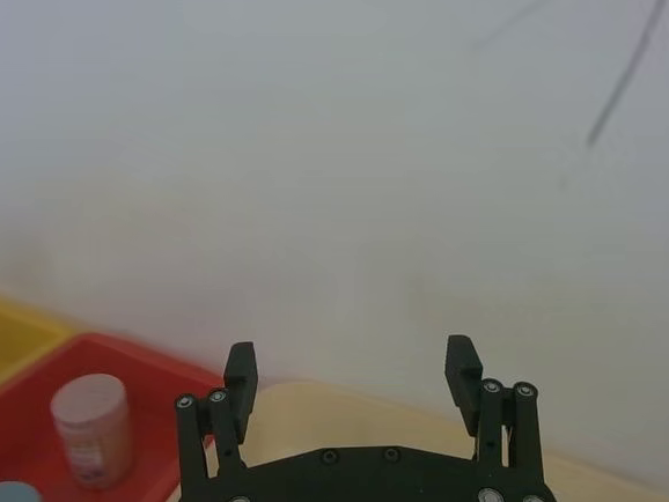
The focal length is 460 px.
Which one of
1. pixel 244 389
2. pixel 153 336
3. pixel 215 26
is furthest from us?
pixel 153 336

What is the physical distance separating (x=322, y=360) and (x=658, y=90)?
0.287 meters

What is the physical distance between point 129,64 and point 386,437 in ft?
1.143

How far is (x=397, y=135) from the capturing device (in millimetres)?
282

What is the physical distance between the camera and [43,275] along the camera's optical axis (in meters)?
0.448

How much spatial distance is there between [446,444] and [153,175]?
0.313 meters

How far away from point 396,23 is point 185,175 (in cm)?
18.8

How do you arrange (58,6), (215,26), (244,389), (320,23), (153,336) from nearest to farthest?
(244,389) → (320,23) → (215,26) → (58,6) → (153,336)

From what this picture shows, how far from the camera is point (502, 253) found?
0.290 m

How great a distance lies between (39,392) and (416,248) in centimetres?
33.7

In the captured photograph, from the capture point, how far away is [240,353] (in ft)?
0.549

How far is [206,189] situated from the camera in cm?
34.7

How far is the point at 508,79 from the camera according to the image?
24.6 centimetres

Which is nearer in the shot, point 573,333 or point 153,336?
point 573,333

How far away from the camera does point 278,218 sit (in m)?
0.337

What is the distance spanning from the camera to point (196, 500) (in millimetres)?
105

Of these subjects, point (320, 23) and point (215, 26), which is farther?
point (215, 26)

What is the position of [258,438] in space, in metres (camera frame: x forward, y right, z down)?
(0.376, -0.063, 0.157)

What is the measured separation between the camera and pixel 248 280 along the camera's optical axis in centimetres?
37.1

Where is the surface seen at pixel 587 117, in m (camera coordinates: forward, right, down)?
(0.239, 0.133, -0.071)

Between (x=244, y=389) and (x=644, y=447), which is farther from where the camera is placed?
(x=644, y=447)

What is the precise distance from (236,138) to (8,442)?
0.307 metres

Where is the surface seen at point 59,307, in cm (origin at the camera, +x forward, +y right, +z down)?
(45.8, -28.0, 5.7)
